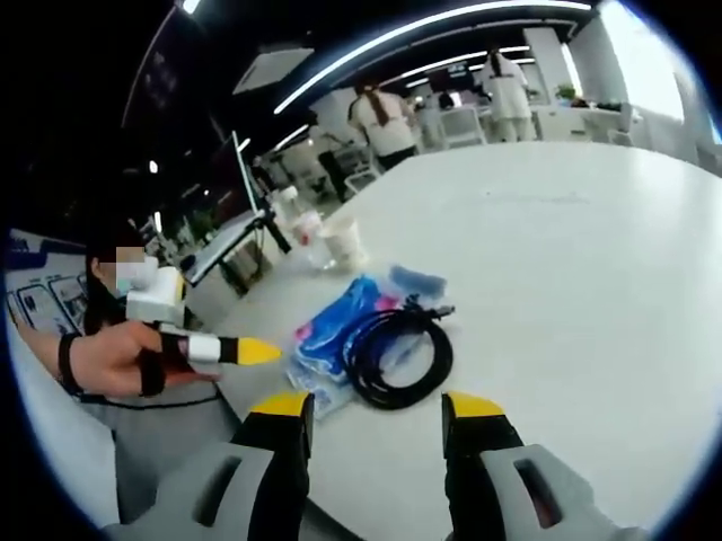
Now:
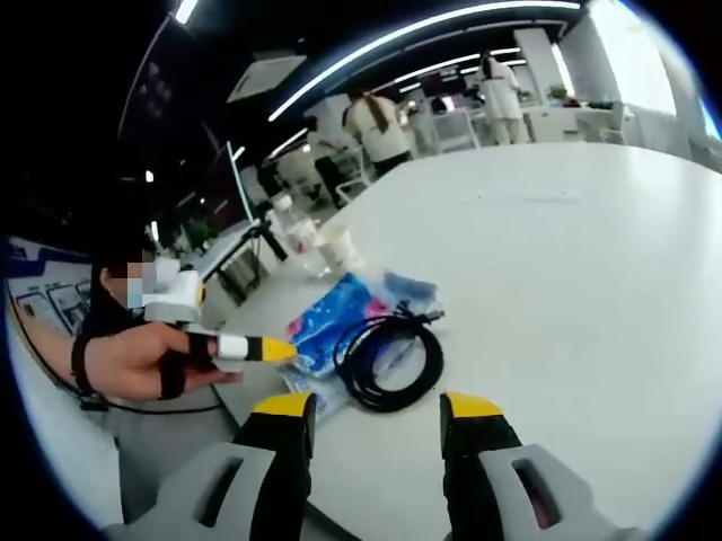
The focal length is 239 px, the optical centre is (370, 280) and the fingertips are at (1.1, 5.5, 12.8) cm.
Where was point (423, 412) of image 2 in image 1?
[430, 410]
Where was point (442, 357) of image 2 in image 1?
[452, 354]
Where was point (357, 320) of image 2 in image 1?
[363, 314]
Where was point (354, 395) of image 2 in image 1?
[360, 390]
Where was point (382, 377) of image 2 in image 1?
[389, 372]
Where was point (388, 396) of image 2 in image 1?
[395, 392]
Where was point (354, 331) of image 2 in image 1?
[362, 326]
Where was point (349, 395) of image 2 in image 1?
[354, 390]
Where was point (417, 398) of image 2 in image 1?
[425, 395]
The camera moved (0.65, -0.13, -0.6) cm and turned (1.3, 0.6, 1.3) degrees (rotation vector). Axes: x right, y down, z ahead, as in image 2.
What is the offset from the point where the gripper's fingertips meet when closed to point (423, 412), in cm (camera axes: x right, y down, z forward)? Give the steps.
Same point in image 1: (430, 410)
Lens distortion: too large to triangulate
Depth by eye: about 19.3 cm
Right of the camera: about 4.8 cm
Down from the camera: about 12.2 cm
From the fingertips = (right, down, depth) - fingertips = (4.8, 12.2, 19.3) - (1.1, 5.5, 12.8) = (3.7, 6.7, 6.5) cm
Would the fingertips close on that exact spot? no
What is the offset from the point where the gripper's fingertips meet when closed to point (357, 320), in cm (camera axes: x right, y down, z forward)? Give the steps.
Same point in image 1: (363, 314)
Lens distortion: small
Corrected for the turn = (363, 314) rotated by (-1.3, -0.6, -1.3) degrees = (361, 320)
Shift in x = 361 - 357 = 4 px, too small to triangulate
Depth by eye: about 28.4 cm
Right of the camera: about -1.7 cm
Down from the camera: about 4.8 cm
From the fingertips = (right, down, depth) - fingertips = (-1.7, 4.8, 28.4) - (1.1, 5.5, 12.8) = (-2.8, -0.7, 15.6) cm
Would the fingertips close on that exact spot? no
